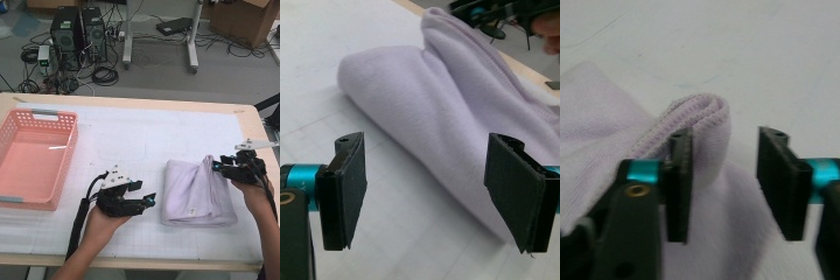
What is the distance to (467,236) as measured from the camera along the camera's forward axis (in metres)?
0.171

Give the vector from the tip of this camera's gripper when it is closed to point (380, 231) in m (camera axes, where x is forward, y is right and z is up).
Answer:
(0.039, -0.025, -0.049)

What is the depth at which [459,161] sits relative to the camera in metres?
0.176

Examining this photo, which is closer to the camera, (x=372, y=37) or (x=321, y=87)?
(x=321, y=87)

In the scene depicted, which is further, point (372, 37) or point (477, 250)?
point (372, 37)

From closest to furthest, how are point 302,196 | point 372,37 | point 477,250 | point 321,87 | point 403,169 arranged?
point 302,196, point 477,250, point 403,169, point 321,87, point 372,37

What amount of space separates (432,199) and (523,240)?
0.105 m

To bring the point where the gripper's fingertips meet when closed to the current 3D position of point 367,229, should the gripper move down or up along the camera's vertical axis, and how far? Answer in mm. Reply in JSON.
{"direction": "down", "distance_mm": 47}

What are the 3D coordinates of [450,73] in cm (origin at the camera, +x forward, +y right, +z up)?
(22.5, 2.7, 5.8)

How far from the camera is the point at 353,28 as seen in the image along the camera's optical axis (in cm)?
33.4

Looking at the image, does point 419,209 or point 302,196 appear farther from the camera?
point 419,209

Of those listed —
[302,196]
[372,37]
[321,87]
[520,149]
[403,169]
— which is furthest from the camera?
[372,37]

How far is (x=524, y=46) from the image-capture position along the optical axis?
255.0 cm

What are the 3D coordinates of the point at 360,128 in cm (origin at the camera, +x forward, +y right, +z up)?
(20.8, -4.9, 0.9)

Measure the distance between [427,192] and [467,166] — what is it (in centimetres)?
3.5

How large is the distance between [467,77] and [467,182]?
96 millimetres

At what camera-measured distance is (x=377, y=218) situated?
0.520 ft

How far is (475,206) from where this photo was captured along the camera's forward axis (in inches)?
6.83

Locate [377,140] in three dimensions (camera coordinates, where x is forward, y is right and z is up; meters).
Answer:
(0.205, -0.035, -0.001)

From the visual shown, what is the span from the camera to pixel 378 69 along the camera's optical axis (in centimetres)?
20.0

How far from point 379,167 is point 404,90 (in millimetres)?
61

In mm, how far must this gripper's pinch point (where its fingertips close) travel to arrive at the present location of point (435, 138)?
70

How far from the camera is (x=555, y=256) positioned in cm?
18.3

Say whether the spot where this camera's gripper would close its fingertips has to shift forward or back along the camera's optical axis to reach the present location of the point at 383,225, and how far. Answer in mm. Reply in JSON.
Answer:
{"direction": "forward", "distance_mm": 43}

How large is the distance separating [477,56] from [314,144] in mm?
159

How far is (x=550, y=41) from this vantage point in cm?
27.5

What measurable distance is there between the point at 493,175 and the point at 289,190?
0.074 metres
